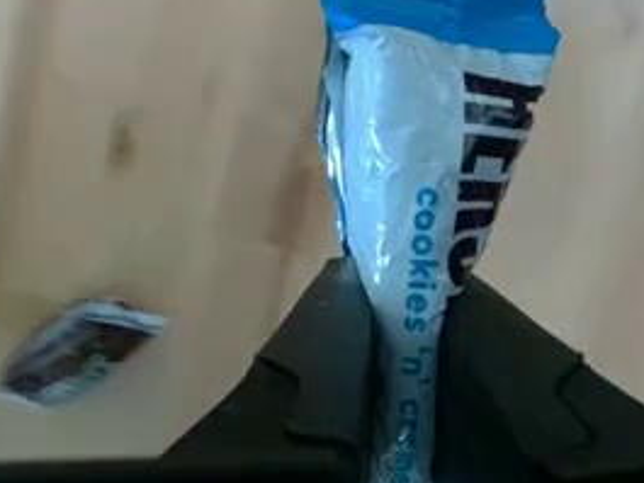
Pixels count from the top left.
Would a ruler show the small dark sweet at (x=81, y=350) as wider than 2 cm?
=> Yes.
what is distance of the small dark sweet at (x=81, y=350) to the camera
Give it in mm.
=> About 292 mm.
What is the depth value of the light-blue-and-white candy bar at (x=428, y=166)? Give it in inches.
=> About 4 in.
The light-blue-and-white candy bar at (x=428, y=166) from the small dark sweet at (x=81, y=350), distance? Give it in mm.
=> About 237 mm.
